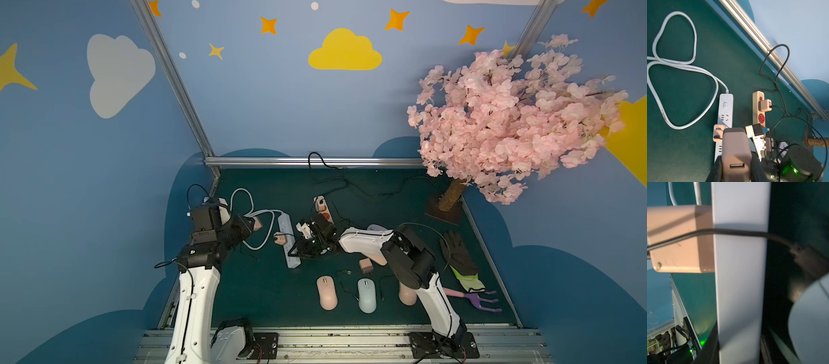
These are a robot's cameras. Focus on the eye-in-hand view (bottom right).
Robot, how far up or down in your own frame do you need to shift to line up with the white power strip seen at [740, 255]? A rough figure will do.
Up by 3 inches.

